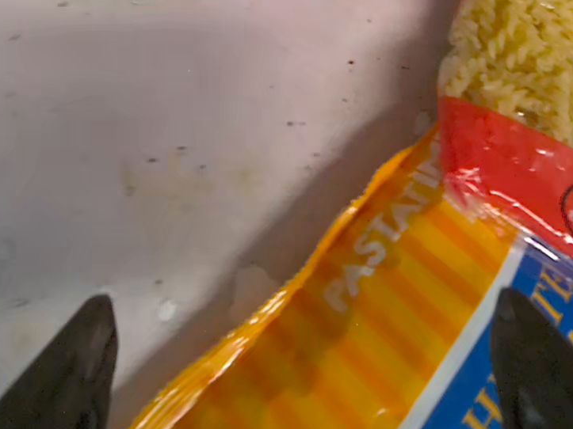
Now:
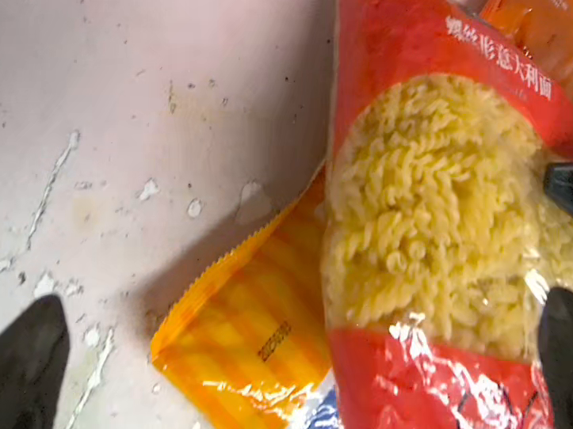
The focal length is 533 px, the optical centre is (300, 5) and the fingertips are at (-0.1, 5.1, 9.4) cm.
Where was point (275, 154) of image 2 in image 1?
[279, 219]
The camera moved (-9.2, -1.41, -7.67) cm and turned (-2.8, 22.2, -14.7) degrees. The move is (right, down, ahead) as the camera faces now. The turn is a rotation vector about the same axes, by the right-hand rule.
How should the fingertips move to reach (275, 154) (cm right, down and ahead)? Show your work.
Match in image 1: (279, 219)
Lens distortion: small
With the camera's turn undone = (279, 219) rotated by (2.8, -22.2, 14.7) degrees = (4, 171)
Parallax in x = 4 - 275 = -271 px
Pixels from centre = 4 - 300 = -296 px
Depth = (focal length · move right - pixels from centre · move ahead) / parallax = (533 · (-9.2) - (-296) · (-7.67)) / (-271) = (-4903.6 - 2270.32) / (-271) = -7173.92 / (-271) = 26.5 cm
Right of the camera ≈ -1.2 cm
Down from the camera ≈ 6.9 cm
From the fingertips = (right, down, depth) - fingertips = (-1.2, 6.9, 26.5) - (-0.1, 5.1, 9.4) = (-1.1, 1.8, 17.1) cm
Would the fingertips close on that exact spot? no
